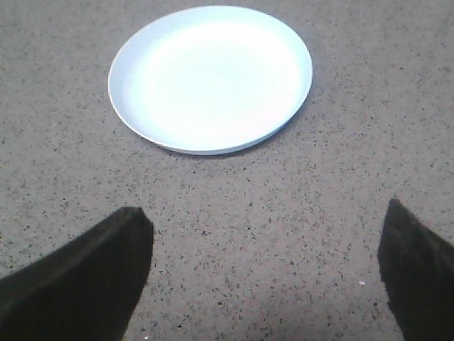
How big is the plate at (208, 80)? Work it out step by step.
True span ≈ 18.0 cm
Edge pixels: (108, 80), (311, 80)
Span in pixels = 311 − 108 = 203 px
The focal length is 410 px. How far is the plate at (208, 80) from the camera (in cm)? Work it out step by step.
Distance from the camera = focal length × true span ÷ span in pixels = 410 × 18.0 ÷ 203 = 36.4 cm
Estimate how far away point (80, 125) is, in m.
0.360
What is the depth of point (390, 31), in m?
0.427
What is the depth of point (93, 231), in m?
0.095
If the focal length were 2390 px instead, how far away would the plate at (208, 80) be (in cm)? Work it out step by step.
Distance from the camera = focal length × true span ÷ span in pixels = 2390 × 18.0 ÷ 203 = 211.9 cm
